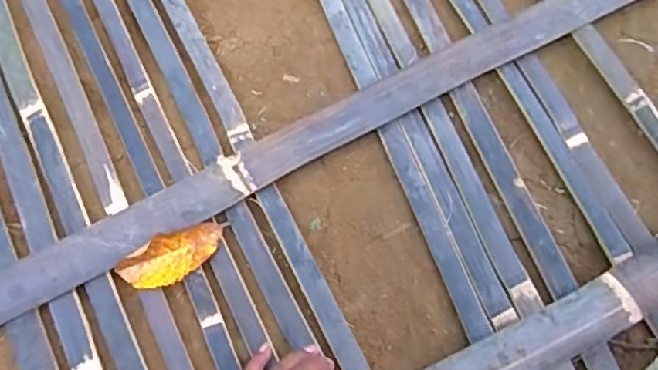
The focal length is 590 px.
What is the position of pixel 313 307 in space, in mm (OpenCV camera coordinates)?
(-16, 121, 579)

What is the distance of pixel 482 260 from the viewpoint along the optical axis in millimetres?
584

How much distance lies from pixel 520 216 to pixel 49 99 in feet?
1.754

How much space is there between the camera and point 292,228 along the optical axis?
0.605 metres

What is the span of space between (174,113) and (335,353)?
0.319 m

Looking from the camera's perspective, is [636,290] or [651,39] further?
[651,39]

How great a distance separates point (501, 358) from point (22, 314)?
18.34 inches

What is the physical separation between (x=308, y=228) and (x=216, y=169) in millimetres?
115

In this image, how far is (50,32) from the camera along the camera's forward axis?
2.302ft

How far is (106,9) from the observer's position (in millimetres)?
707

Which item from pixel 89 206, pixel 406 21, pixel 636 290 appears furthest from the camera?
pixel 406 21

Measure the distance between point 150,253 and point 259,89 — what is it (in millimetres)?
221

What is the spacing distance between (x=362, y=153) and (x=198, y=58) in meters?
0.219

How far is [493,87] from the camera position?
0.658 metres

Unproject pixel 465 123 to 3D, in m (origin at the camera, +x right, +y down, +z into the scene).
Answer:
(0.148, -0.067, 0.637)

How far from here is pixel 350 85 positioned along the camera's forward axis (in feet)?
2.169

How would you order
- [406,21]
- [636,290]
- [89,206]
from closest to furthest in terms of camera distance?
[636,290], [89,206], [406,21]

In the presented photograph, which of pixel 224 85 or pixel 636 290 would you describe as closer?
pixel 636 290

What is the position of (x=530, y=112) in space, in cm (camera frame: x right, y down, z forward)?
(21.8, -7.9, 63.4)

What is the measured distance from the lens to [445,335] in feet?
1.884

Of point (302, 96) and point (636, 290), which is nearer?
point (636, 290)

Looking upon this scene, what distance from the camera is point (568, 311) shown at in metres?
0.552

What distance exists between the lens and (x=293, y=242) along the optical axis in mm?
601
